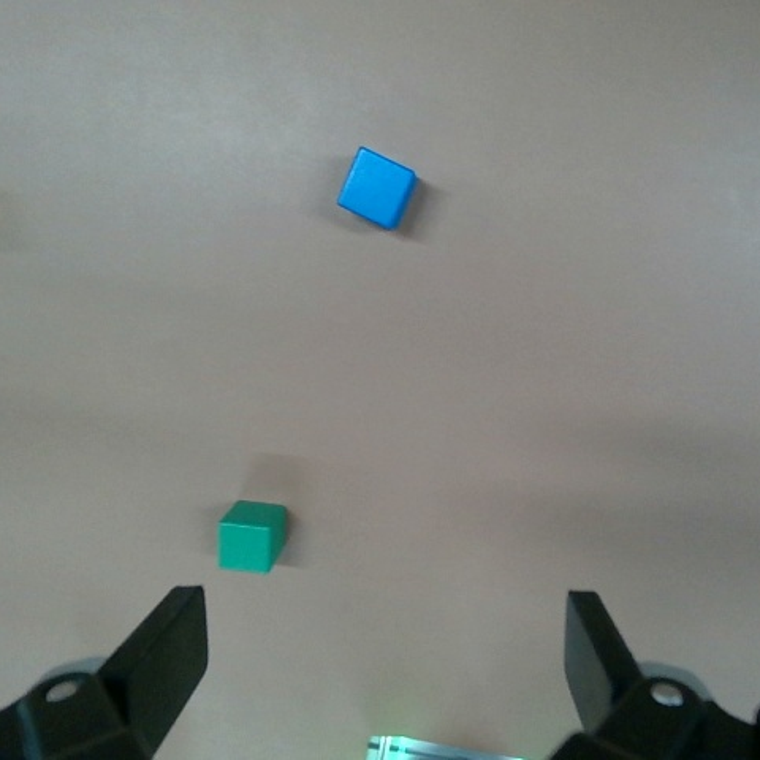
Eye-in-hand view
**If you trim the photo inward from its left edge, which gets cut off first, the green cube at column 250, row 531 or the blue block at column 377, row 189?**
the green cube

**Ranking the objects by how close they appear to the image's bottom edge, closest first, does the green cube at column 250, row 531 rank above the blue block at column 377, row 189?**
yes

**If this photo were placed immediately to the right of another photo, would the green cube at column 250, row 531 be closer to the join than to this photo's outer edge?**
yes

